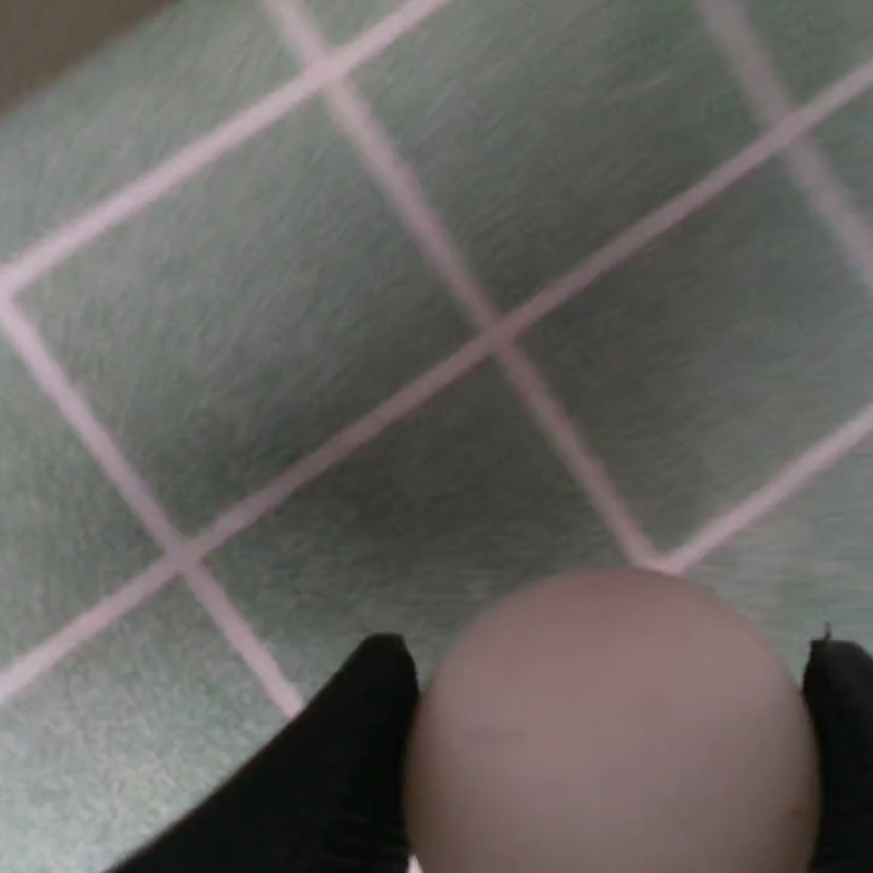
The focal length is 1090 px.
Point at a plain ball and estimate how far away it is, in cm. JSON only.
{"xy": [615, 749], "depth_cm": 9.2}
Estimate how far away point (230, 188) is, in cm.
13.4
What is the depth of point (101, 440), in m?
0.131
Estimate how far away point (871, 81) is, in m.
0.147
